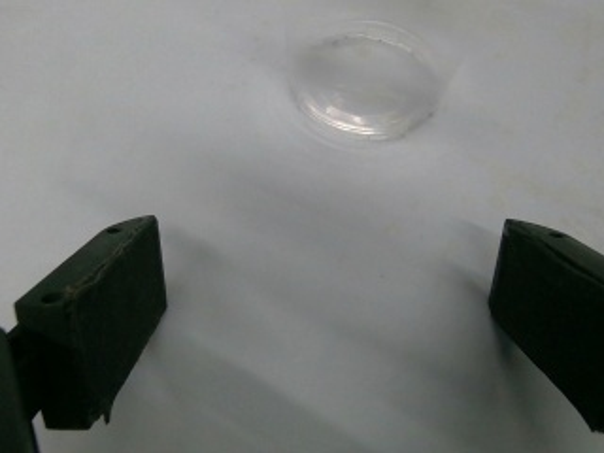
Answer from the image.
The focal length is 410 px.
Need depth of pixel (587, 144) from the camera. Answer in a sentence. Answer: The distance from the camera to pixel (587, 144) is 126 mm.
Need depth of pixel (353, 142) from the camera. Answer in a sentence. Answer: The distance from the camera to pixel (353, 142) is 123 mm.
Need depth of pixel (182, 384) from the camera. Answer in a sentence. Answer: The distance from the camera to pixel (182, 384) is 91 mm.
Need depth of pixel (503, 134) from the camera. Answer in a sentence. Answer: The distance from the camera to pixel (503, 134) is 126 mm.
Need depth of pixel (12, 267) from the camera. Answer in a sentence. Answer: The distance from the camera to pixel (12, 267) is 102 mm.
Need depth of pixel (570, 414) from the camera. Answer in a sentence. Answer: The distance from the camera to pixel (570, 414) is 91 mm.
